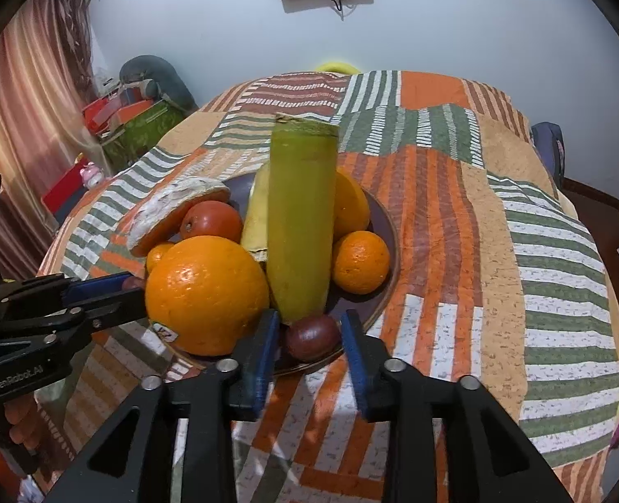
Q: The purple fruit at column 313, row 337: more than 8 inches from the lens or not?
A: No.
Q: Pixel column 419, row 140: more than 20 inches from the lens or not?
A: No.
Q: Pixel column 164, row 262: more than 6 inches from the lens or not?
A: No.
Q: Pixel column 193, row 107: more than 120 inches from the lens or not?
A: No.
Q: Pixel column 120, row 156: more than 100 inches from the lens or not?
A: No.
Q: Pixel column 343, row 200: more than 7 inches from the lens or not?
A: No.
